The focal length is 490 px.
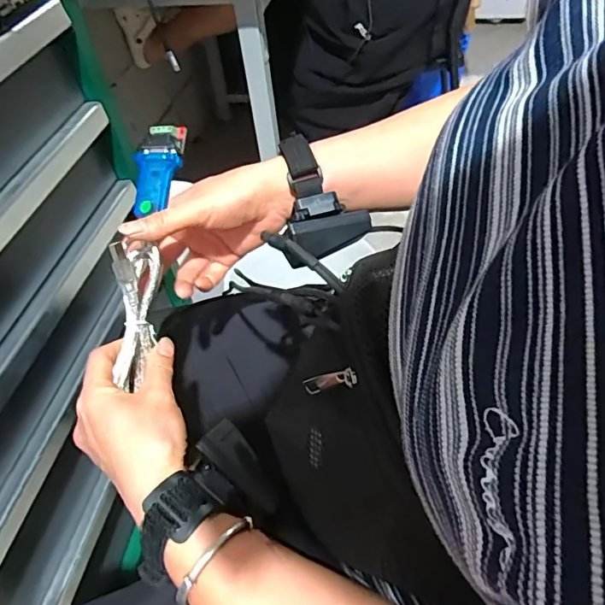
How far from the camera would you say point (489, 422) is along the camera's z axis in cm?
15.2

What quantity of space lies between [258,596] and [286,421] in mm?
108

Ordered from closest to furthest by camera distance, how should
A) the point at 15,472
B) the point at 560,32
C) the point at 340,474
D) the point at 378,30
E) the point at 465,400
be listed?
the point at 465,400, the point at 560,32, the point at 340,474, the point at 15,472, the point at 378,30

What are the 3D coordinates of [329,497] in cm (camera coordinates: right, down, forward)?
(1.6, 11.9, 29.6)

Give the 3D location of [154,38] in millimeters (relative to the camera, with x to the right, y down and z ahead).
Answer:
(-449, -802, 1477)

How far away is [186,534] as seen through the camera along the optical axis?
11.00 inches

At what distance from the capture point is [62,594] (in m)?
0.577

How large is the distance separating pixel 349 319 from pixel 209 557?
0.157m

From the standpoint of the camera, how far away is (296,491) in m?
0.326

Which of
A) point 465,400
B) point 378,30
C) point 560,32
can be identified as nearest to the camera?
point 465,400

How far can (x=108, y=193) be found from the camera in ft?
2.071

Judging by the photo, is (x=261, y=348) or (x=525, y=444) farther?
(x=261, y=348)

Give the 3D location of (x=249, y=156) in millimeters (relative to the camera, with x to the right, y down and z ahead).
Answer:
(-244, -676, 2263)

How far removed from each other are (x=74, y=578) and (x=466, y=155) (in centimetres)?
64.7

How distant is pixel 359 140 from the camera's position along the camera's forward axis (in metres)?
0.402

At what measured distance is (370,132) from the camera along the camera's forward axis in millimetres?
404

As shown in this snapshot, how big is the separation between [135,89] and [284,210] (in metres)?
1.412

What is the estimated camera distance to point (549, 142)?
0.649 feet

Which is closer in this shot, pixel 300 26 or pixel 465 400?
pixel 465 400

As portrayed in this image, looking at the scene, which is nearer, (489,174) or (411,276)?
(489,174)

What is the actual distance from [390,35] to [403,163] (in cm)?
90.5

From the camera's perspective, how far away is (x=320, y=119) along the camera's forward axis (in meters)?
1.345

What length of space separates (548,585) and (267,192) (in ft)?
1.052
